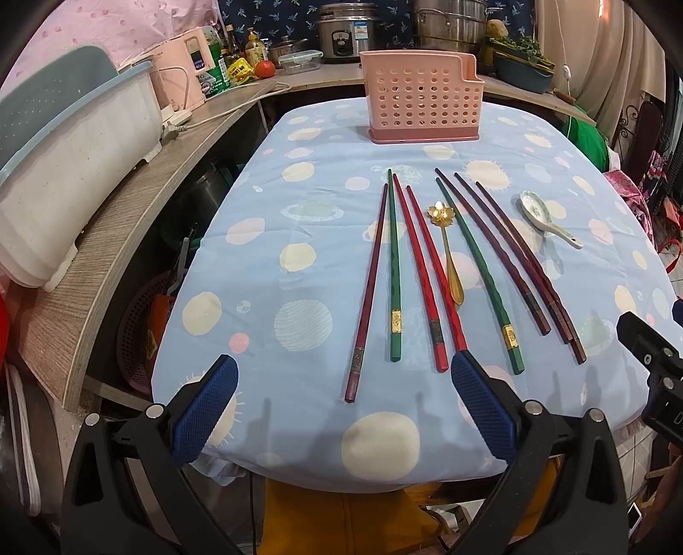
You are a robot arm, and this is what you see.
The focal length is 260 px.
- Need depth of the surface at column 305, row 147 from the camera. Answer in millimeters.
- 386 millimetres
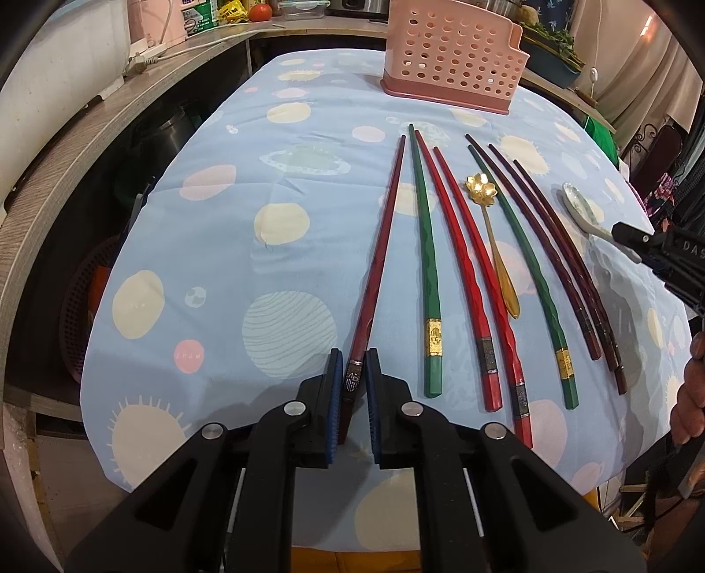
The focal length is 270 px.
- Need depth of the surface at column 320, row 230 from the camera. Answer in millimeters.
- 163 millimetres
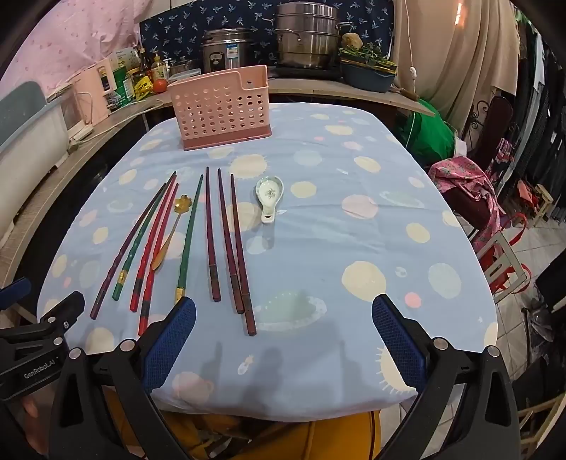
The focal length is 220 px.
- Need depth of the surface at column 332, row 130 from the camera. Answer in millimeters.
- 431 millimetres
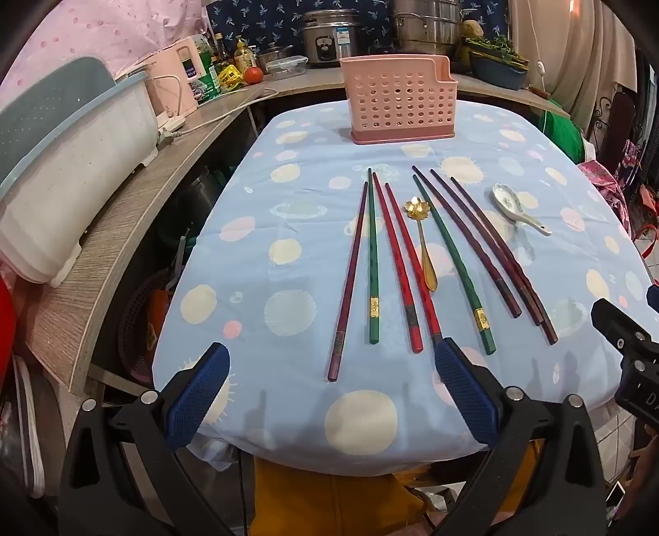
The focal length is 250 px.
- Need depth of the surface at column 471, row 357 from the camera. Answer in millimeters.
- 169 millimetres
